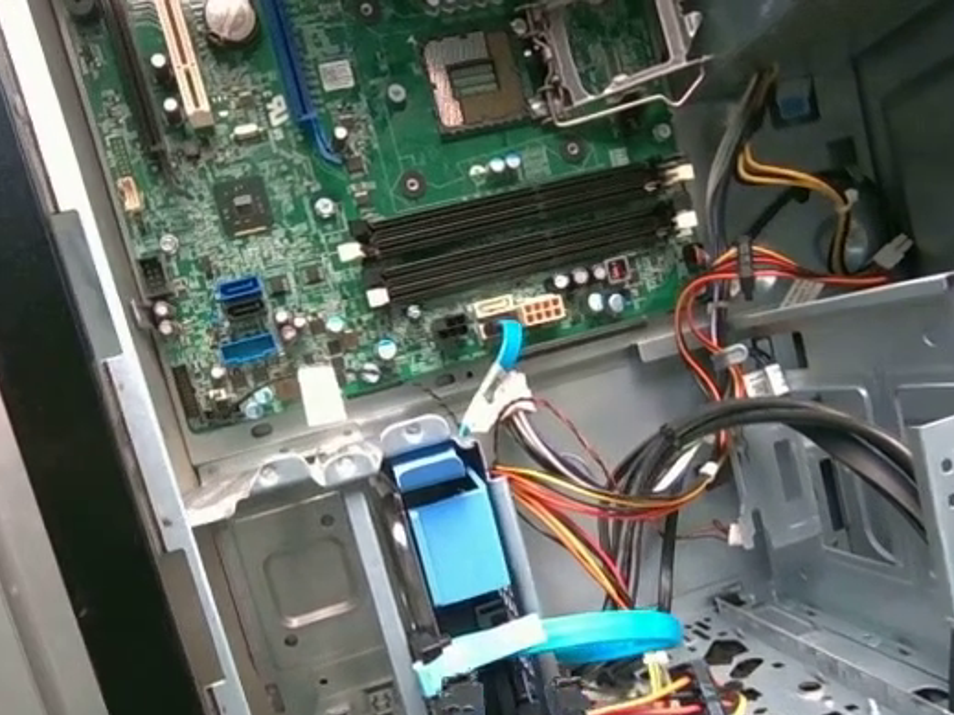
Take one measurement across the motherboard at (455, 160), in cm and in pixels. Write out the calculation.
Real size ≈ 24.8 cm
Opposite edges: (124, 217), (669, 124)
Size in pixels = √((669 − 124)² + (217 − 124)²) = 553 px
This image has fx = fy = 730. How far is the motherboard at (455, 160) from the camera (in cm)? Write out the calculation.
Distance from the camera = focal length × real size / size in pixels = 730 × 24.8 / 553 = 32.7 cm
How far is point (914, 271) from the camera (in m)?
0.361
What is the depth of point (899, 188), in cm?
35.8
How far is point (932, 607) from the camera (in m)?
0.264
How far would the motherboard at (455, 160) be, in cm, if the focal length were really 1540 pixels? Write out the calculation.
Distance from the camera = focal length × real size / size in pixels = 1540 × 24.8 / 553 = 69.1 cm
